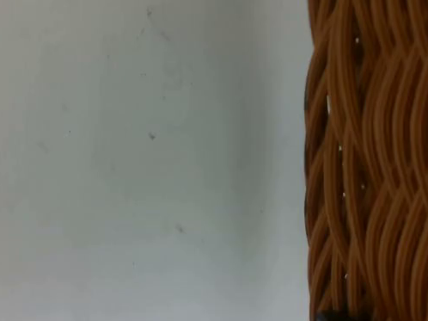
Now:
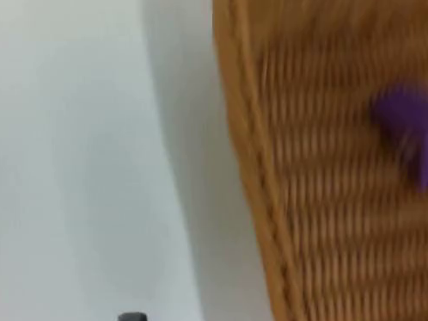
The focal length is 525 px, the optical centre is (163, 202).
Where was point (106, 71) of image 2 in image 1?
out of view
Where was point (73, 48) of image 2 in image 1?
out of view
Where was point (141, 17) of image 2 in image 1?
out of view
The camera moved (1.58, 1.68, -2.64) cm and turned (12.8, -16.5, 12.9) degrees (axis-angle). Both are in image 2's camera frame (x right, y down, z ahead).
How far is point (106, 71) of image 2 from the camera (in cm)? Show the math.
Same point in image 1: out of view, so can't triangulate
Estimated depth: about 33.1 cm
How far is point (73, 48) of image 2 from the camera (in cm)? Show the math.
Same point in image 1: out of view, so can't triangulate
Estimated depth: about 33.1 cm
